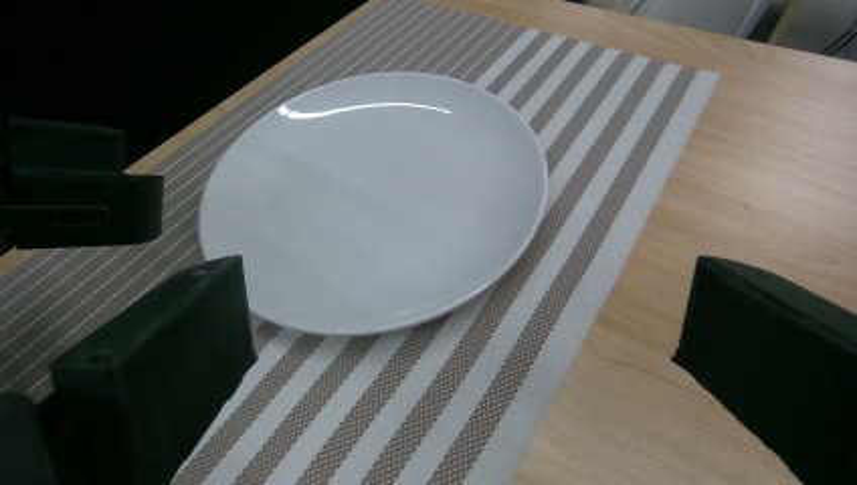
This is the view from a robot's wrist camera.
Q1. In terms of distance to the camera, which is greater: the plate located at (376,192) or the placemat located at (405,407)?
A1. the plate

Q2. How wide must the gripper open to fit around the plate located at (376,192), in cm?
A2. 19.4 cm

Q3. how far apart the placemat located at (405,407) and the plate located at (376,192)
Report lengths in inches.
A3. 5.2 in

